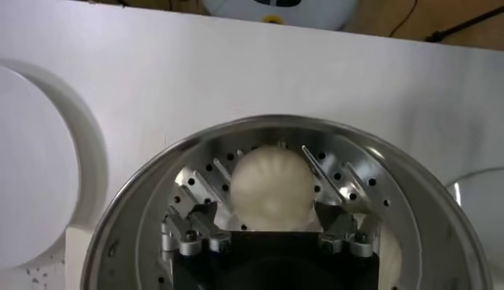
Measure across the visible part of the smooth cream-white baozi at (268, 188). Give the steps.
Physical size: about 7.6 cm
Edges: (229, 188), (313, 188)
Size in the image = 313 - 229 = 84 px
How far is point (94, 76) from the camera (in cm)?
39.1
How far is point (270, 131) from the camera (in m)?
0.241
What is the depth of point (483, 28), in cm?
101.2
